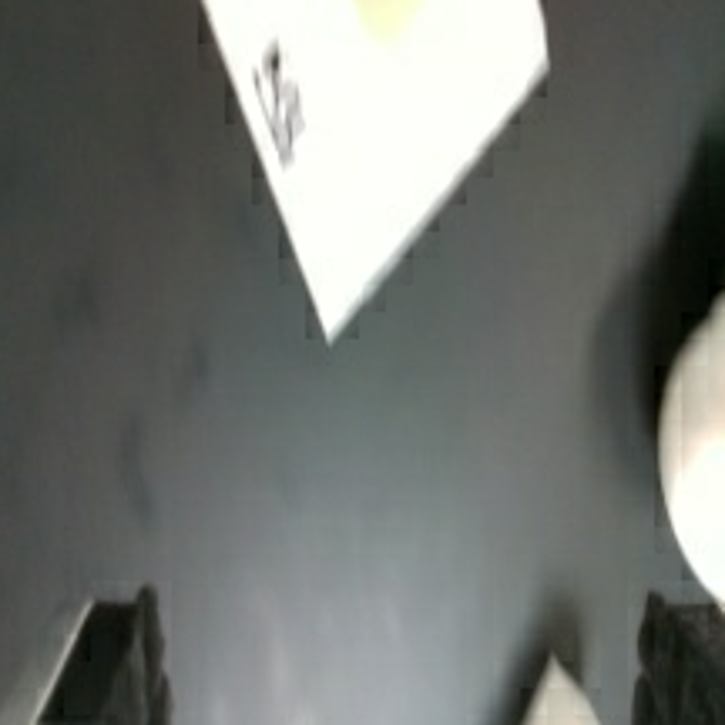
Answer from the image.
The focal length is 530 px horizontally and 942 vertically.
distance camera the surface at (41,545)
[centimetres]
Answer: 19.4 cm
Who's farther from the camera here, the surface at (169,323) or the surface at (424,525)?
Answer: the surface at (424,525)
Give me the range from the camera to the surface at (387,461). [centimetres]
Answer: 21.1 cm
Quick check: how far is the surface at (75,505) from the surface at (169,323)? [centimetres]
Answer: 5.2 cm
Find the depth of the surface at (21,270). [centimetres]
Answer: 17.8 cm
